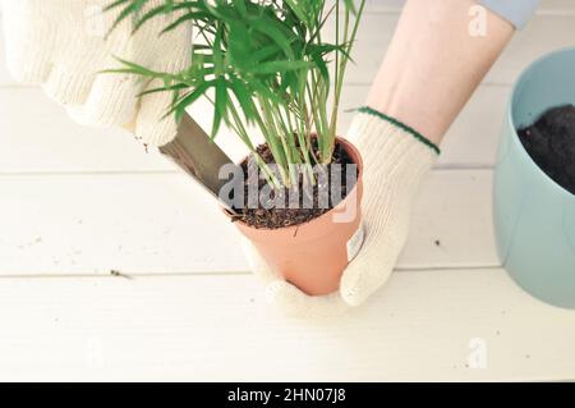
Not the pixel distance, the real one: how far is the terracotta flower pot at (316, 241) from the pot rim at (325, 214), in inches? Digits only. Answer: 1.1
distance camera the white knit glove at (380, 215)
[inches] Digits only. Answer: 29.5
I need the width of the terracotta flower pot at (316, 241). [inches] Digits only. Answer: 3.4
